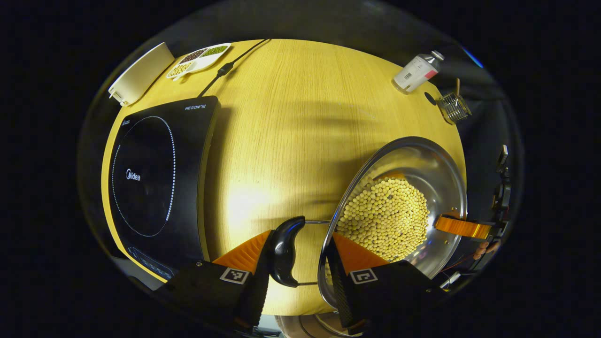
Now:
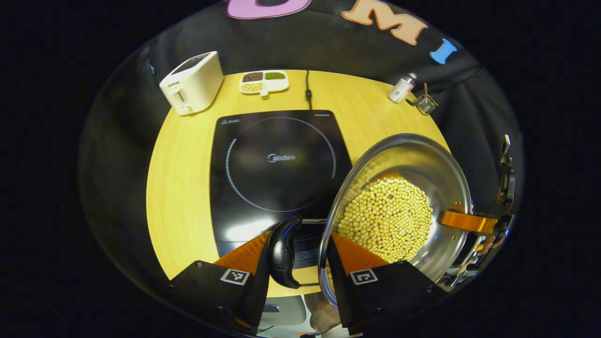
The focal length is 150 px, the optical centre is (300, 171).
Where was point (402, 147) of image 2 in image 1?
moved
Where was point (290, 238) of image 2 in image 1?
on the gripper
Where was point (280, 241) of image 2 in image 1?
on the gripper
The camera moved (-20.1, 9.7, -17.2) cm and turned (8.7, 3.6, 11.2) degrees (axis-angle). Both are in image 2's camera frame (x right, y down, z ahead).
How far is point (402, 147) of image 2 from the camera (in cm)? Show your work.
Match in image 1: it moved, so can't triangulate
Depth by eye ≈ 15.9 cm
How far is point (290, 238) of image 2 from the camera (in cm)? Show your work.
Match in image 1: it moves with the camera, so can't triangulate
Depth by eye ≈ 11.6 cm
